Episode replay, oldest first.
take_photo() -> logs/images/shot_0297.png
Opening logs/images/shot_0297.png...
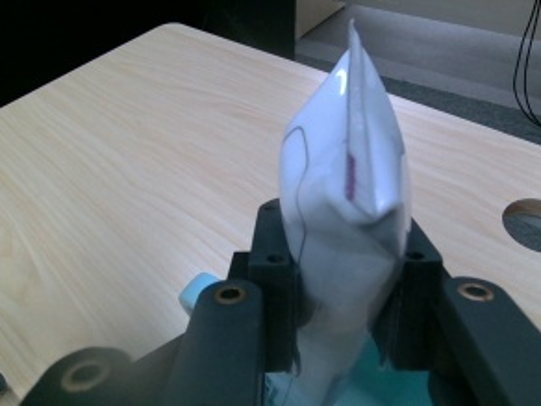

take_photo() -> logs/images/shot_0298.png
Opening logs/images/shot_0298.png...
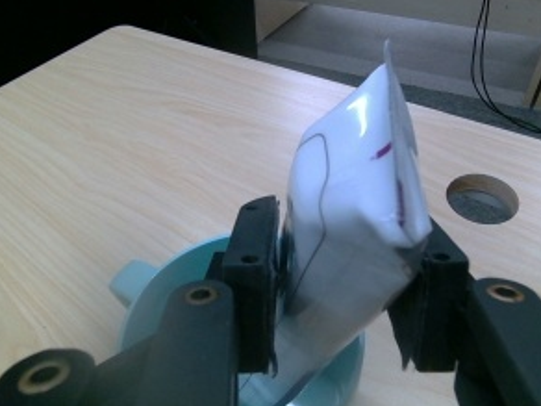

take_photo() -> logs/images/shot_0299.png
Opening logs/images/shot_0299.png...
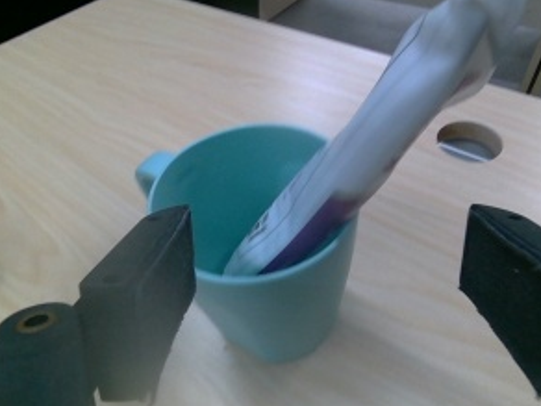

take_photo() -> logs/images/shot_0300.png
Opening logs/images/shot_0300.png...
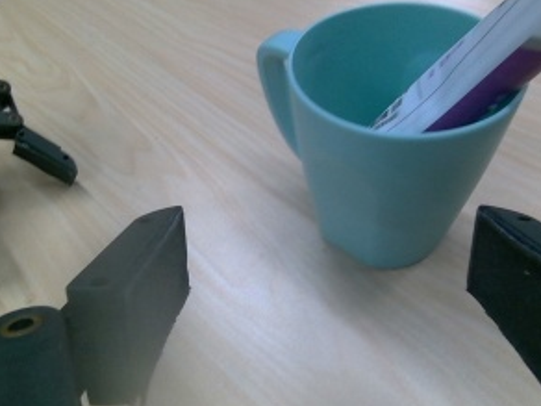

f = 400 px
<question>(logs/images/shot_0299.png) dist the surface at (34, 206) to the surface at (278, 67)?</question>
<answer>Looks like 25.9 cm.</answer>
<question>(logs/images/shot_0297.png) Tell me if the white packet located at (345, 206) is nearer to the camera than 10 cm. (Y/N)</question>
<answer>Y</answer>
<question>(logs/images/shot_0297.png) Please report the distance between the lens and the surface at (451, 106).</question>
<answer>I'd say 143.9 cm.</answer>
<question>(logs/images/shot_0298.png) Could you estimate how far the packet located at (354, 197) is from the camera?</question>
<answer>Approximately 6.9 cm.</answer>
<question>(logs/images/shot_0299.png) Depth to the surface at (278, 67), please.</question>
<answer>It's about 42.0 cm away.</answer>
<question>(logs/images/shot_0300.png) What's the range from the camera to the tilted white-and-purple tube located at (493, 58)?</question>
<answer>I'd say 12.3 cm.</answer>
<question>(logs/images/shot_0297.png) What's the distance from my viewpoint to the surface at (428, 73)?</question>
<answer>It's about 158.3 cm away.</answer>
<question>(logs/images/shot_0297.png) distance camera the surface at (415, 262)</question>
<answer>7.6 cm, roughly.</answer>
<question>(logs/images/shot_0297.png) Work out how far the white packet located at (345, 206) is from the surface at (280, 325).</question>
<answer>2.9 cm or so.</answer>
